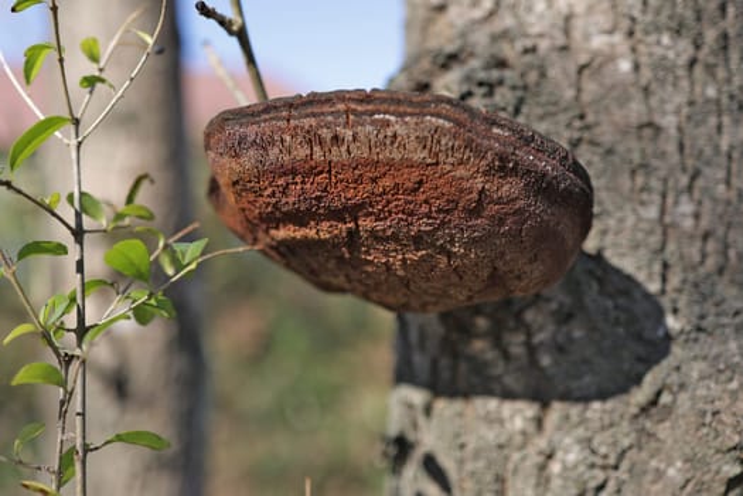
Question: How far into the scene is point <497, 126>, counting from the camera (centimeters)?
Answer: 48 centimeters

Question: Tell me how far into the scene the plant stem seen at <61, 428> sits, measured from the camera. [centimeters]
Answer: 48 centimeters

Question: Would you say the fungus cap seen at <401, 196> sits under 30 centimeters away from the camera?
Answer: no

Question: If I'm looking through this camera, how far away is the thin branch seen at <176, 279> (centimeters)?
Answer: 52 centimeters

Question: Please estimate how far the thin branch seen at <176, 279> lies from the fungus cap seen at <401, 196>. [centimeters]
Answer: 10 centimeters

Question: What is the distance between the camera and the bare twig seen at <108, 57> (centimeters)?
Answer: 54 centimeters

